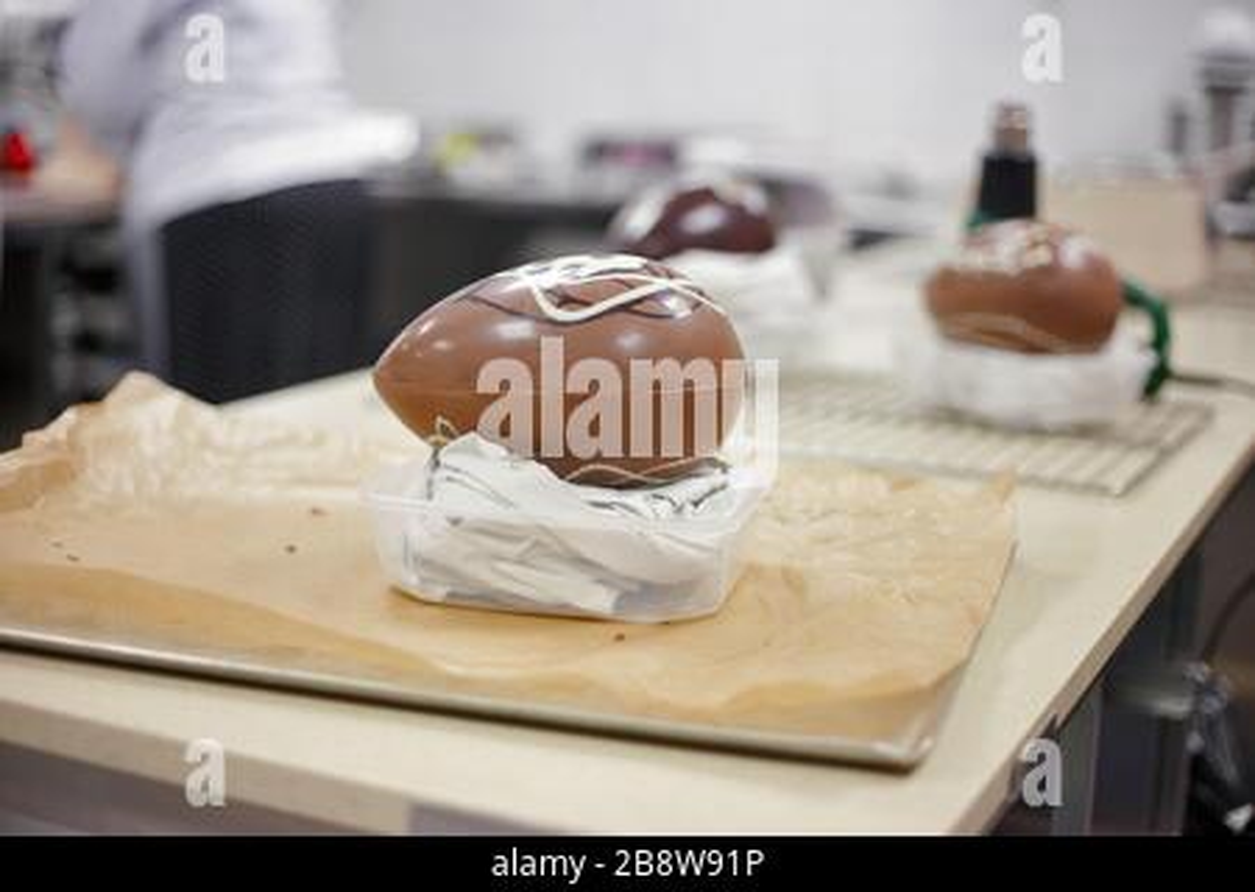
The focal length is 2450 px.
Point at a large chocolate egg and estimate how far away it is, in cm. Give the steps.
Location: (575, 369)
Edges: (380, 360), (743, 377)
Size in pixels = sqrt((743 - 380)^2 + (377 - 360)^2) = 363 px
True size: about 19.5 cm
Depth = focal length * true size / size in pixels = 2450 * 19.5 / 363 = 131.6 cm
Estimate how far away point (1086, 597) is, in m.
1.391
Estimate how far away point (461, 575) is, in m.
1.284
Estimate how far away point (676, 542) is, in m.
1.270
